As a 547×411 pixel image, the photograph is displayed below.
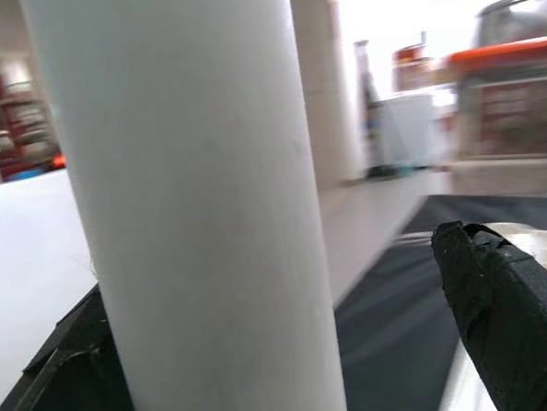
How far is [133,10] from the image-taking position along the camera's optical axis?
0.133 feet

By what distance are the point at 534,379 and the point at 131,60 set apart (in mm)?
76

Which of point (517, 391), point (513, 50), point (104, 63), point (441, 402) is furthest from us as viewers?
point (513, 50)

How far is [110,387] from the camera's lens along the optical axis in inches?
2.46

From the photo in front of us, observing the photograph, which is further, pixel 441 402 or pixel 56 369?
pixel 441 402

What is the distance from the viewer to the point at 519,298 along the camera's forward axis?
64mm

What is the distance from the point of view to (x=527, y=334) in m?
0.06

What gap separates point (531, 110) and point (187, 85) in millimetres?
1097

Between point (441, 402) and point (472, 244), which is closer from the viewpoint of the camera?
point (472, 244)

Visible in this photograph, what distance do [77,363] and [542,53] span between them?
0.99 metres

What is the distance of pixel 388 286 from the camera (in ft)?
1.63

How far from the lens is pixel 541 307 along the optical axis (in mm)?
60

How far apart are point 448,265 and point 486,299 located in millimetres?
15

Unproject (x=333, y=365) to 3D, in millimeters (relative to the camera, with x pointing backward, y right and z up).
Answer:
(-67, 11, -29)

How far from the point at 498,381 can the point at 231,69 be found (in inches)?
2.80

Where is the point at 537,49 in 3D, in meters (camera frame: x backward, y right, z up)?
(-0.766, 0.555, 0.328)

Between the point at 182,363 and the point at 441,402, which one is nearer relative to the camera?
the point at 182,363

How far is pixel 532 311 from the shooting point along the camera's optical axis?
6.1 cm

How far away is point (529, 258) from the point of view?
0.07m

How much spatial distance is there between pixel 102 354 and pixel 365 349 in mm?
368

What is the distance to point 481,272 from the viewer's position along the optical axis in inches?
2.88

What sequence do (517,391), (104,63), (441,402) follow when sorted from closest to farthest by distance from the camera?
(104,63)
(517,391)
(441,402)

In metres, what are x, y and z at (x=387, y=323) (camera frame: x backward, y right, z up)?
(-0.421, 0.129, -0.134)
